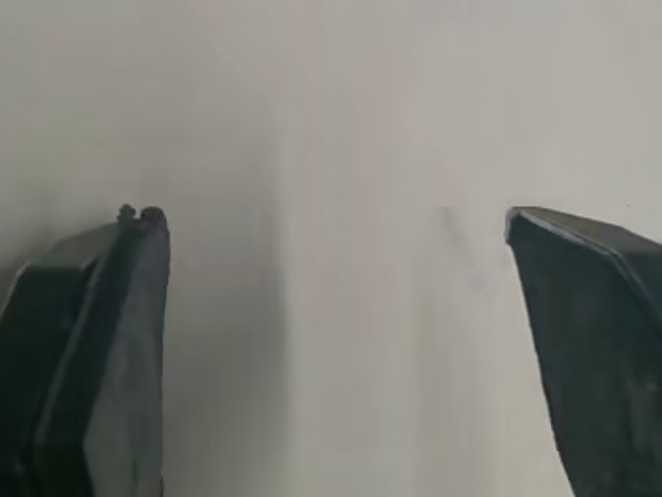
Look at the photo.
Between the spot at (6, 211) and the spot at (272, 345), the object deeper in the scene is the spot at (272, 345).
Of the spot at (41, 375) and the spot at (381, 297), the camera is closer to the spot at (41, 375).
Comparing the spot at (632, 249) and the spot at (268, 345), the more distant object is the spot at (268, 345).
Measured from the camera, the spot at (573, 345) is 3 inches away.
